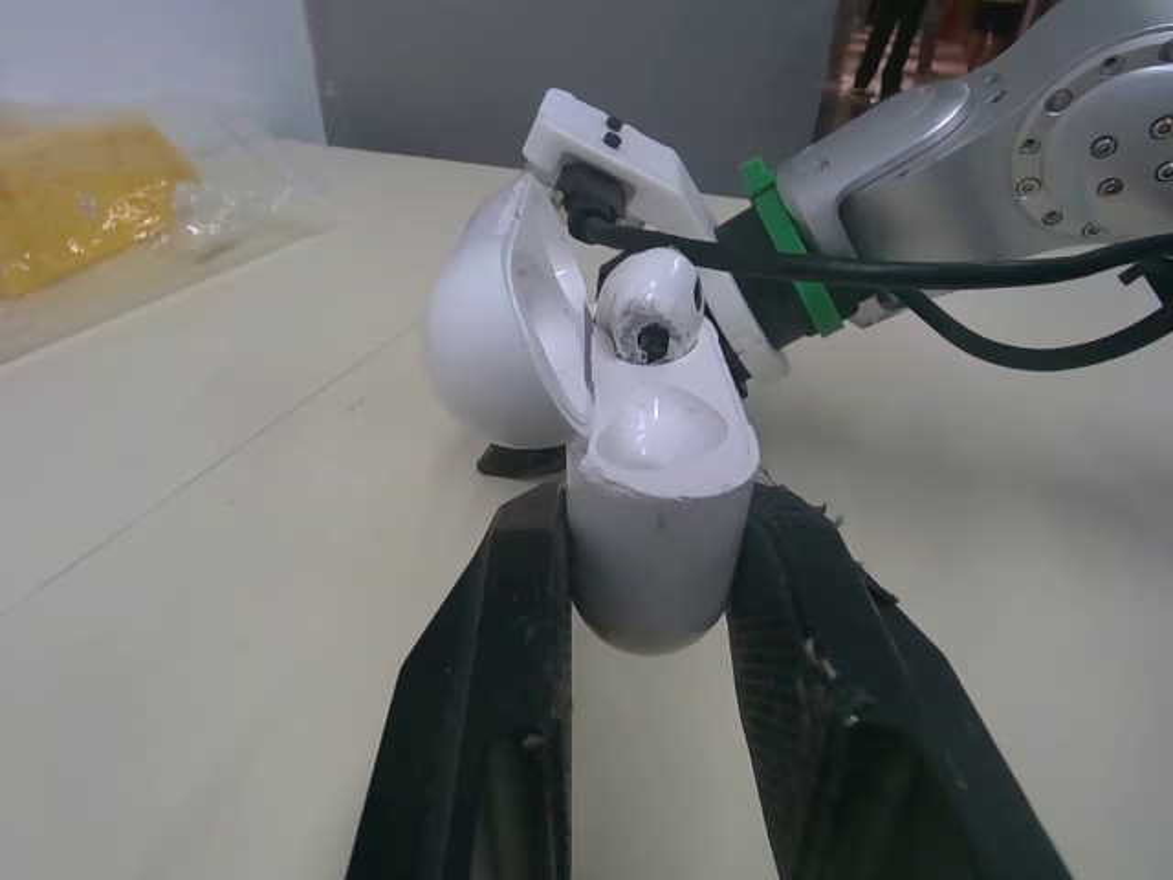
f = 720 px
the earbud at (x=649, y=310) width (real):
1.3 cm
